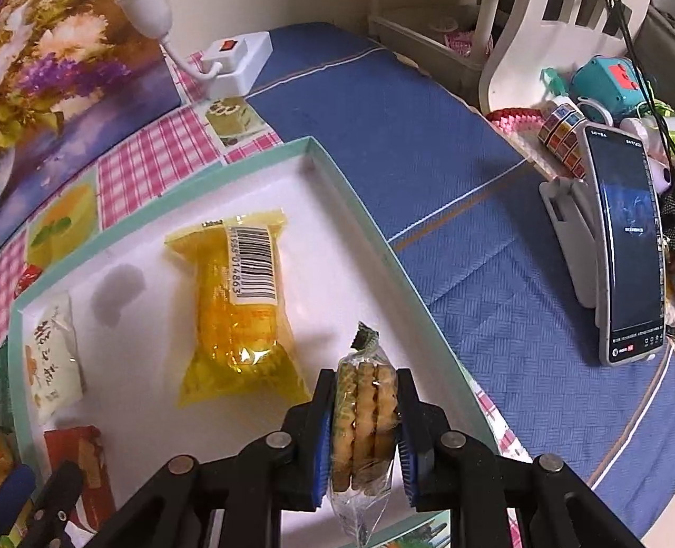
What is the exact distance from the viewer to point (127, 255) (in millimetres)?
209

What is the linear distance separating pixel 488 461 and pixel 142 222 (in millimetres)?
239

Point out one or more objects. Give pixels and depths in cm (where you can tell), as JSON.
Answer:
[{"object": "red packet", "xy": [75, 455]}, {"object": "stand", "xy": [581, 260], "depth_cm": 19.0}, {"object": "yellow packet", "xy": [237, 301], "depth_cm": 14.4}, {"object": "clear cracker packet", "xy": [363, 417]}]

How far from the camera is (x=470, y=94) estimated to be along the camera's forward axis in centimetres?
33.7

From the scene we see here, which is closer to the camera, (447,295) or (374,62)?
(447,295)

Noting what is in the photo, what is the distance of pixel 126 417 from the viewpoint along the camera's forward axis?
0.16 meters

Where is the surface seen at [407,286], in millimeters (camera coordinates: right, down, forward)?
(35, 6, 162)

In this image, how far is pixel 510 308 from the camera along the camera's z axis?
0.597 ft

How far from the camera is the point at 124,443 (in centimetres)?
15.1

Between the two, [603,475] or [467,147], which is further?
[467,147]

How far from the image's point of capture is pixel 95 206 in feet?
0.79

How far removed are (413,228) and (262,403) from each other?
0.14m

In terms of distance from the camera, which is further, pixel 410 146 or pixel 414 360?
pixel 410 146

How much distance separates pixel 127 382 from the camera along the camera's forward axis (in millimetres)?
169

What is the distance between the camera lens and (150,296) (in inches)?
7.67

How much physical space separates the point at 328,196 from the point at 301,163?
0.04 meters

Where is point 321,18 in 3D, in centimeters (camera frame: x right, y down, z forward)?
(-3.4, -40.0, 39.0)

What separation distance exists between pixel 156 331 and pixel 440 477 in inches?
7.32
